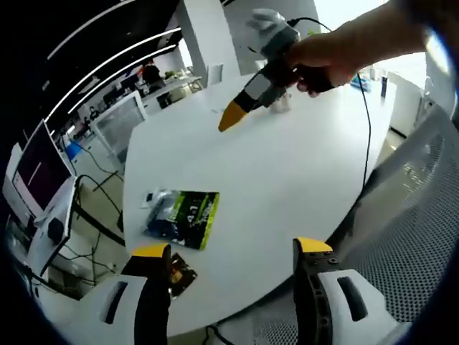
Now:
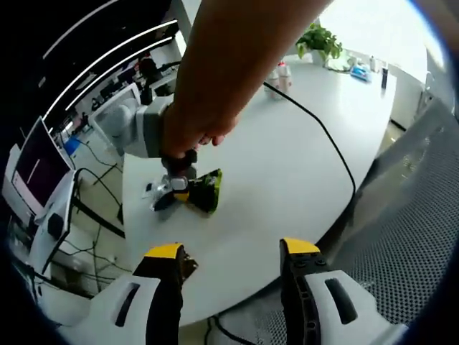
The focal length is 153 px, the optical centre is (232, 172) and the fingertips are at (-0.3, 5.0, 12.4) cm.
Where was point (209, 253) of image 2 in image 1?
[208, 264]
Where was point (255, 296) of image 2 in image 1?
[256, 304]
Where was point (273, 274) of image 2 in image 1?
[276, 281]
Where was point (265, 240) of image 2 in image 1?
[265, 250]
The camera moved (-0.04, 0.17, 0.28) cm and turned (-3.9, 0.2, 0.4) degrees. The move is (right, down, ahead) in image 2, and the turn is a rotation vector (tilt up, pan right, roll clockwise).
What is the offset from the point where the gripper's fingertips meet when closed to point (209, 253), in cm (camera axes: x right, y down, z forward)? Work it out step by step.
Same point in image 1: (208, 264)
Lens distortion: too large to triangulate
Depth by eye ≈ 20.4 cm
Right of the camera ≈ -3.5 cm
Down from the camera ≈ 12.1 cm
From the fingertips = (right, down, depth) − fingertips = (-3.5, 12.1, 20.4) − (-0.3, 5.0, 12.4) = (-3.2, 7.1, 8.0) cm
Between the fingers? no
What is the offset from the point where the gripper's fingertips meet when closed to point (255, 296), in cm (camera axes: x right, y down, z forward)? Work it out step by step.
Same point in image 1: (256, 304)
Lens distortion: too large to triangulate
Depth by eye ≈ 14.9 cm
Right of the camera ≈ 3.1 cm
Down from the camera ≈ 16.2 cm
From the fingertips = (right, down, depth) − fingertips = (3.1, 16.2, 14.9) − (-0.3, 5.0, 12.4) = (3.4, 11.2, 2.5) cm
Between the fingers? no
